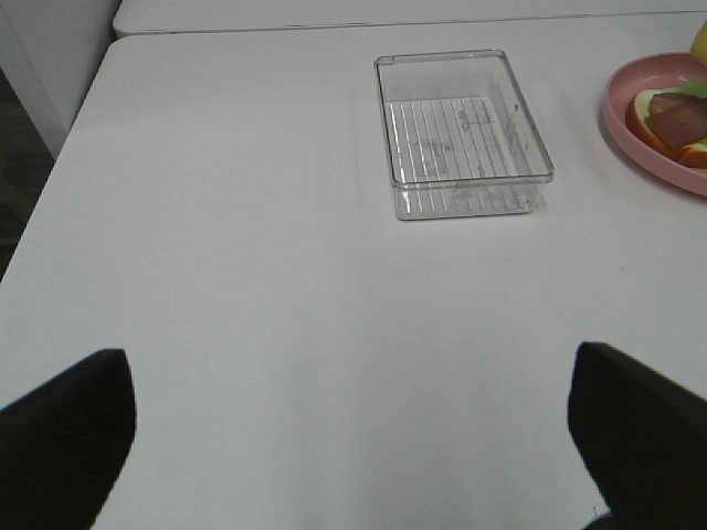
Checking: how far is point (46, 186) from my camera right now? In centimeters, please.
51.1 cm
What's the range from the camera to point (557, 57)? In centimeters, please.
63.2 cm
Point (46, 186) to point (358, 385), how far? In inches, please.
13.8 in
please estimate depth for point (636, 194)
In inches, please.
19.3 in
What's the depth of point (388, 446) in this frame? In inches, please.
13.8 in
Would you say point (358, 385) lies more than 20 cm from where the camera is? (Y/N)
Y
